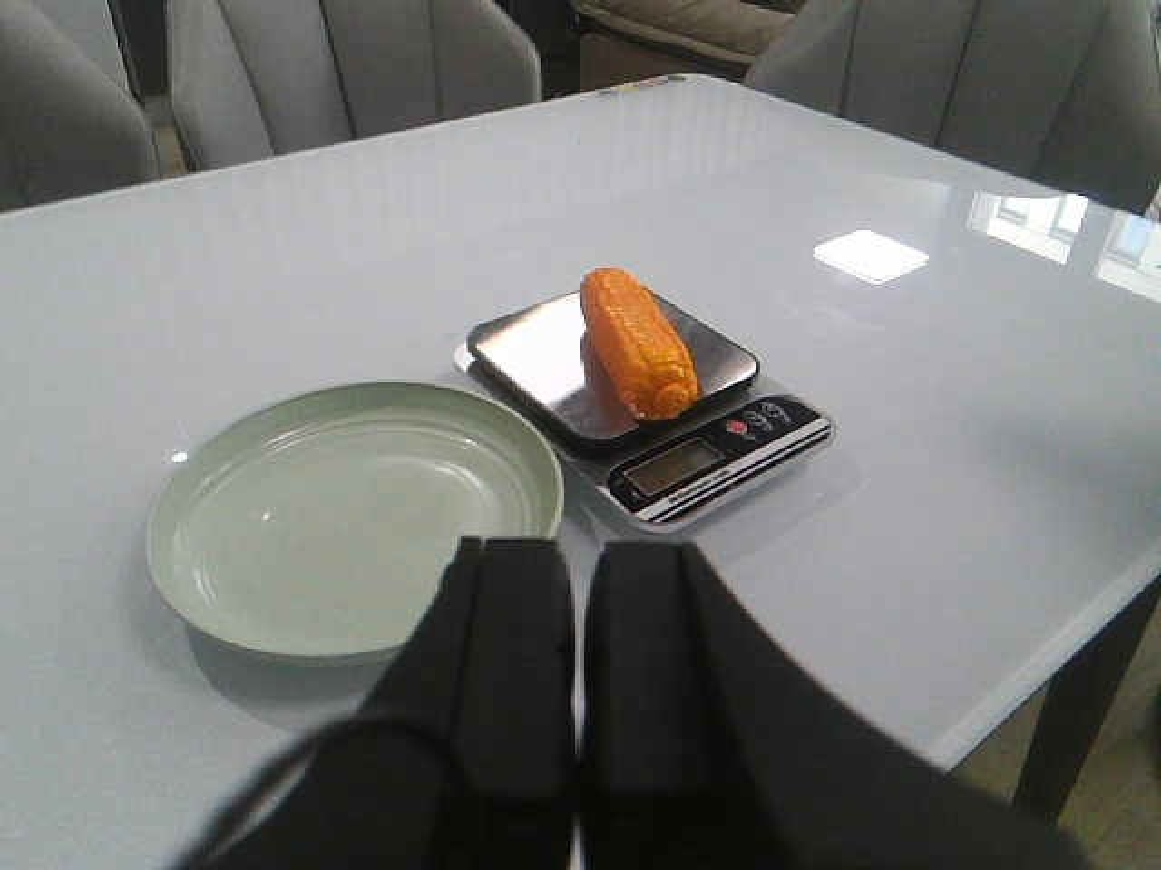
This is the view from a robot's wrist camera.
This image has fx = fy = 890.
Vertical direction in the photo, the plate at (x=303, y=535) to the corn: up.
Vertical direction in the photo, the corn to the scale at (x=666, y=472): down.
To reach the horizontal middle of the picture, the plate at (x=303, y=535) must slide right.
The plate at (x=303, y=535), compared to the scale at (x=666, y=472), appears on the left side in the image.
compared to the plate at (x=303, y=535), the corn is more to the right in this shot.
